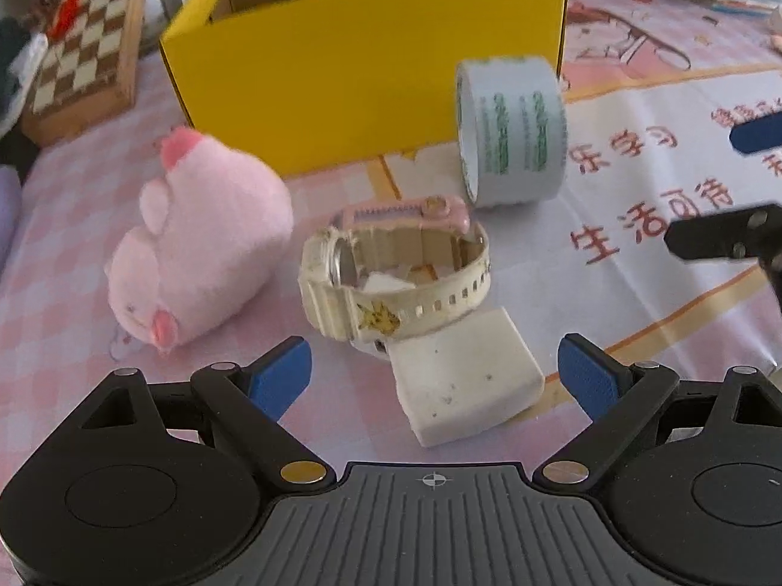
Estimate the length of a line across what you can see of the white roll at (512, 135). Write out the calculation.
Actual span: about 7.4 cm
Edge pixels: (505, 58), (519, 202)
Apparent span = sqrt((519 - 505)^2 + (202 - 58)^2) = 145 px
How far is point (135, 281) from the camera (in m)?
0.166
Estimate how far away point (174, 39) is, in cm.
19.2
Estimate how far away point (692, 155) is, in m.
0.286
